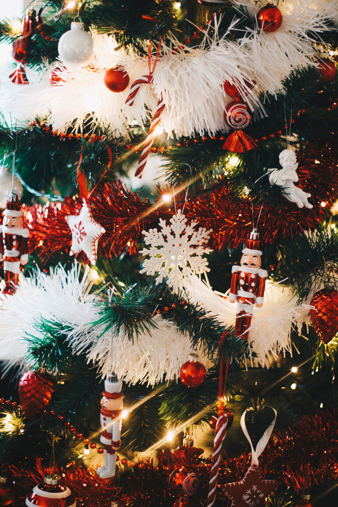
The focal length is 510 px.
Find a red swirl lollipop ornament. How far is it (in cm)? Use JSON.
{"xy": [237, 120], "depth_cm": 57.6}
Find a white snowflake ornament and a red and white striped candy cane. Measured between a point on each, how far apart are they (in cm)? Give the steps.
White snowflake ornament: at (175, 251), depth ≈ 59.3 cm
Red and white striped candy cane: at (150, 137), depth ≈ 58.7 cm
Difference in the image plane ≈ 13.4 cm
Depth difference = 59.3 − 58.7 = 0.6 cm
Distance = √(difference in the image plane² + depth difference²) = √(13.4² + 0.6²) = 13.4 cm
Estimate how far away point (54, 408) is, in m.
0.650
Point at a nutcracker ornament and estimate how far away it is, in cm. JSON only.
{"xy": [247, 285], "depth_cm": 55.0}
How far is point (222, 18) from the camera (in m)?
0.587
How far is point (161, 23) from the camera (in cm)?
55.1
